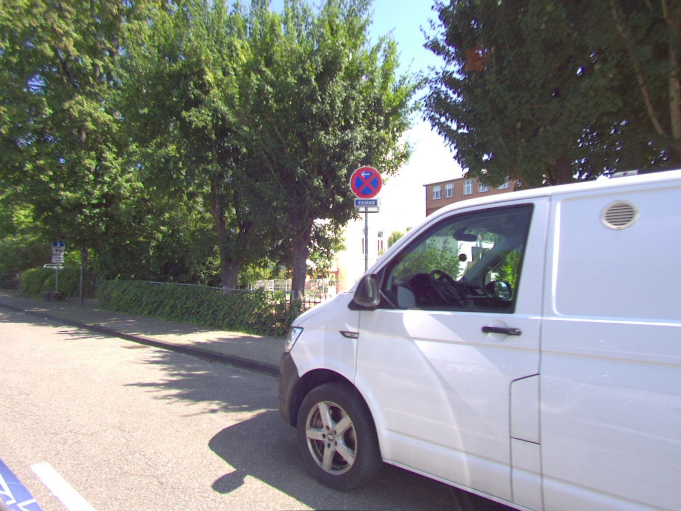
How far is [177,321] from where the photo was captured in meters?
11.7

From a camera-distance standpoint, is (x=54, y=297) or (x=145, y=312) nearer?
(x=145, y=312)

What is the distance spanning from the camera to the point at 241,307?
397 inches

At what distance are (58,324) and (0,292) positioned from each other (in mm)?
15690

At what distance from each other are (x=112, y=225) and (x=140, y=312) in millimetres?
3800

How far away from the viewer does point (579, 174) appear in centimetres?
557

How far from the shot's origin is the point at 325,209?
907cm

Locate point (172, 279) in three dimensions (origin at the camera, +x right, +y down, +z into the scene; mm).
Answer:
(-6828, 924, 17043)

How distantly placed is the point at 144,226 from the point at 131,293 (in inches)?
102

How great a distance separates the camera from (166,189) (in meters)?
10.9

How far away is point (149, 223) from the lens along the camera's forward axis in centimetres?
1609

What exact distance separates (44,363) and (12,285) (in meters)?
20.9

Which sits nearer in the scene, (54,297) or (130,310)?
(130,310)

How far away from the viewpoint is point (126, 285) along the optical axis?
16231 millimetres

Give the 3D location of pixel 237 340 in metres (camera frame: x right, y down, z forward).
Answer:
(-2.44, 1.96, 9.99)

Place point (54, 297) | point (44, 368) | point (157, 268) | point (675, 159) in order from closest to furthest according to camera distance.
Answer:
point (675, 159) → point (44, 368) → point (157, 268) → point (54, 297)

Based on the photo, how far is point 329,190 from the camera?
10.7 meters

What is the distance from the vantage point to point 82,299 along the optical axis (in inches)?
678

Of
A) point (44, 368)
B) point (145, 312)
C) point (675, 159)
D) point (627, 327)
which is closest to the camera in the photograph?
point (627, 327)

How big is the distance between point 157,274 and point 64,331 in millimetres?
3857

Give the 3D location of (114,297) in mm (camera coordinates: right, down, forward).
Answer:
(-8020, 1449, 14832)

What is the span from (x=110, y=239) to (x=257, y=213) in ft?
25.9

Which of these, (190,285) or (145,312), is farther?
(190,285)
